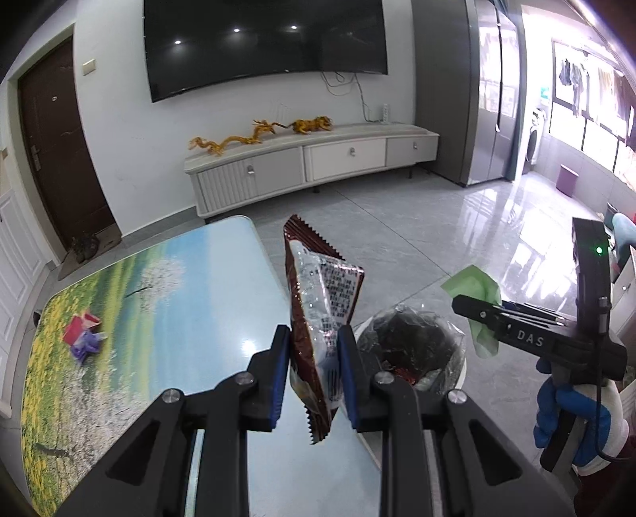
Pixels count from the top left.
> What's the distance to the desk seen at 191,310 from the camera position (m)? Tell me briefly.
Close to 0.29 m.
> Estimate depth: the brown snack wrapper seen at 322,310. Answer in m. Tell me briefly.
About 0.11 m from the camera.
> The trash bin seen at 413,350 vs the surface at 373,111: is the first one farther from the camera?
no
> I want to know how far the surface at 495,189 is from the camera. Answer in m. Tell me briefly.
About 1.68 m from the camera.
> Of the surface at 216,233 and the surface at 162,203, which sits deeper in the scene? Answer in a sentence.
It's the surface at 162,203.
